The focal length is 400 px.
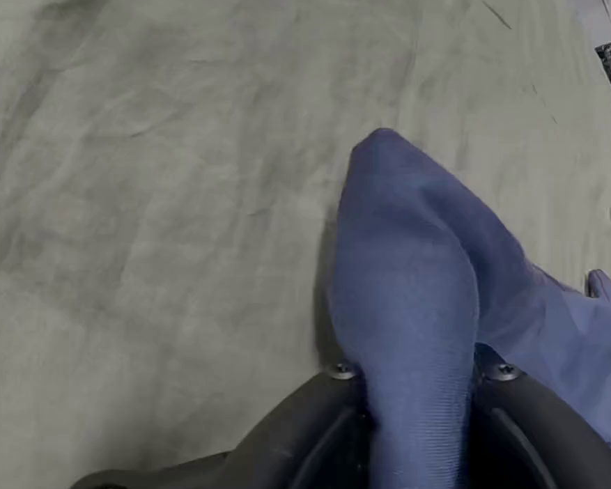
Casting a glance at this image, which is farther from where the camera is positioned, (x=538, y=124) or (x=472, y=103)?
(x=538, y=124)

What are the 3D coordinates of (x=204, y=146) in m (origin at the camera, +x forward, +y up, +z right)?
(0.096, 0.023, -0.026)

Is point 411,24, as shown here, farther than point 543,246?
No

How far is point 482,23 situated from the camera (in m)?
0.229

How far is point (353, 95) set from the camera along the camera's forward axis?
0.132m

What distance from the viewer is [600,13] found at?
6.898 ft

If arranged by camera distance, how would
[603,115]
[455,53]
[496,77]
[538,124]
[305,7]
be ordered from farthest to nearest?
1. [603,115]
2. [538,124]
3. [496,77]
4. [455,53]
5. [305,7]

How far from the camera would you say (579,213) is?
331mm

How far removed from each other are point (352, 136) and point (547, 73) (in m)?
0.345

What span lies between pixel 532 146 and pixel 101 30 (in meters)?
0.285

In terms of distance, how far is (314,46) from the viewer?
4.79 inches

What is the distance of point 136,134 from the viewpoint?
0.084m

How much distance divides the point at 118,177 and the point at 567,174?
383mm

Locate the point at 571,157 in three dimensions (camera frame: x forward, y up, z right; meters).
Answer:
(0.344, 0.087, 0.278)

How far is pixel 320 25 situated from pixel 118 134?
3.22 inches

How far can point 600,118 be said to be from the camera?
57.6cm

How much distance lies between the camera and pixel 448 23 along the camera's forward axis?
0.191 m

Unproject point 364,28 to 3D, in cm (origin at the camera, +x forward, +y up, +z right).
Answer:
(14.0, 8.5, 2.0)

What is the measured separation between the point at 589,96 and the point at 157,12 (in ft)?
2.394

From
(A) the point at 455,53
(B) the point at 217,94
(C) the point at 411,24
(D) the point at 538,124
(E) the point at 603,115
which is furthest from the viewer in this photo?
(E) the point at 603,115

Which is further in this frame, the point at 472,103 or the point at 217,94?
the point at 472,103

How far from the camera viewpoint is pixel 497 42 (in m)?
0.240

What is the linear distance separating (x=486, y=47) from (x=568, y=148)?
0.662 feet
